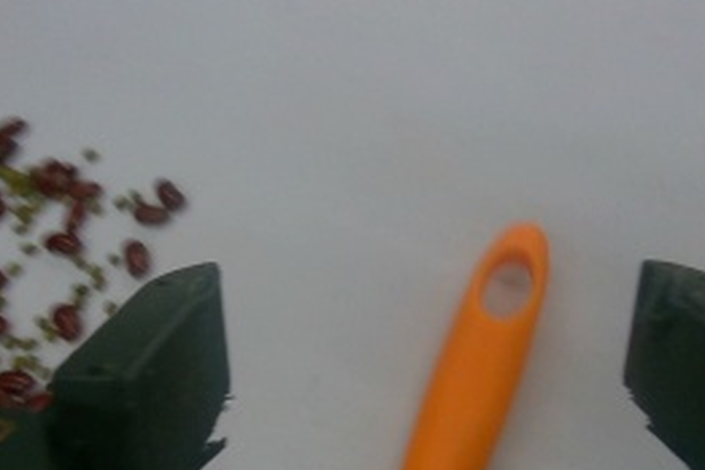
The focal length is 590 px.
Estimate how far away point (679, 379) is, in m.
0.09
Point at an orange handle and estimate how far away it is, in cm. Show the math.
Location: (468, 414)
Opposite edges: (416, 414), (501, 433)
Size in pixels = sqrt((501 - 416)**2 + (433 - 414)**2) = 87 px
Actual size ~ 2.5 cm
Distance from the camera = focal length * actual size / size in pixels = 590 * 2.5 / 87 = 17.0 cm
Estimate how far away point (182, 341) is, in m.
0.08
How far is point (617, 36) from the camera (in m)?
0.24
